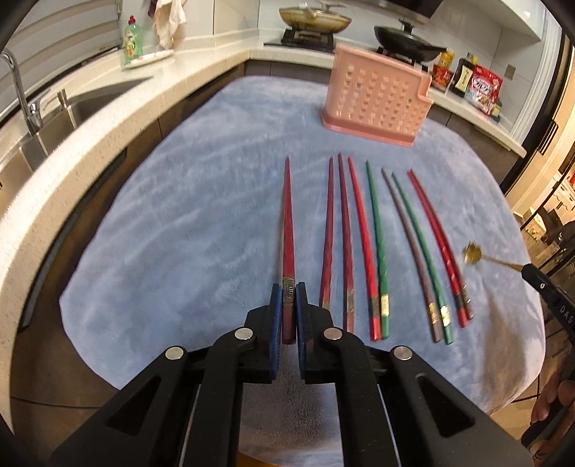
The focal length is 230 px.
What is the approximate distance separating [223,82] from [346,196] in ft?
1.668

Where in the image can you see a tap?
(33, 119)

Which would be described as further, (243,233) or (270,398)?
(243,233)

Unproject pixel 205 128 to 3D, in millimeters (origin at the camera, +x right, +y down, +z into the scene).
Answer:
(-131, -167, 316)

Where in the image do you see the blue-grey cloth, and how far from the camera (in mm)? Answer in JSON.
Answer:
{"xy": [177, 231], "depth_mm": 204}

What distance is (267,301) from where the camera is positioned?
178mm

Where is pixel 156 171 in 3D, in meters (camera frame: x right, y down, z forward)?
(-0.168, -0.079, 0.249)

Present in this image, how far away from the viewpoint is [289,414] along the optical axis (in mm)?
127

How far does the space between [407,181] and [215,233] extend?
0.904ft

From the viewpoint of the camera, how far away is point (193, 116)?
0.340m

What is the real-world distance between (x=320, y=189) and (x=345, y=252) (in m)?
0.086

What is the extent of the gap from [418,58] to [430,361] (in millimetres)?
1091

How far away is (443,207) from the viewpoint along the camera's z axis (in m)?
0.280

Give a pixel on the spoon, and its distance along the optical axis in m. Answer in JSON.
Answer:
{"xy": [472, 254], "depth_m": 0.235}

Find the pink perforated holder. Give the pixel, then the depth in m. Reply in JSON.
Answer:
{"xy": [376, 98], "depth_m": 0.301}

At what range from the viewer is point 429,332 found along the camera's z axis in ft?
0.566

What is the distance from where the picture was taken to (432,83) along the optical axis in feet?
2.166

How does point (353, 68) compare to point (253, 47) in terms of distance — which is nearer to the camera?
point (353, 68)

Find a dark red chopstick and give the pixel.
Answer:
(288,227)

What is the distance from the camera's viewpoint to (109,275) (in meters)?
0.164

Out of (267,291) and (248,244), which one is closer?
(267,291)

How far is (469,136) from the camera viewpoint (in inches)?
26.29
